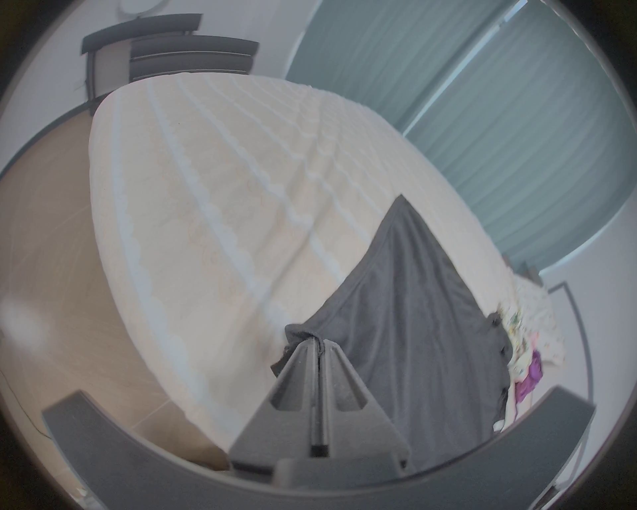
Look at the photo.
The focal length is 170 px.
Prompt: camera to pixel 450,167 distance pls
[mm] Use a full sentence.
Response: From where the picture was taken, pixel 450,167 is about 1112 mm away.

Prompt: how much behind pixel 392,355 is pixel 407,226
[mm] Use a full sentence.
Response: The depth offset of pixel 407,226 relative to pixel 392,355 is 129 mm.

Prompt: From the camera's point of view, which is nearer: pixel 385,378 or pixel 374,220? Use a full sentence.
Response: For pixel 385,378 versus pixel 374,220, closer to the camera is pixel 385,378.

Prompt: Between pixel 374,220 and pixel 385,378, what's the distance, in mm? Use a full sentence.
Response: distance from pixel 374,220 to pixel 385,378 is roughly 207 mm

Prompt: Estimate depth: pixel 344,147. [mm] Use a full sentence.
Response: From the viewpoint of this photo, pixel 344,147 is 344 mm away.

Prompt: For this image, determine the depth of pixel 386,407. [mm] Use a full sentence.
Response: The camera sees pixel 386,407 at a depth of 120 mm.

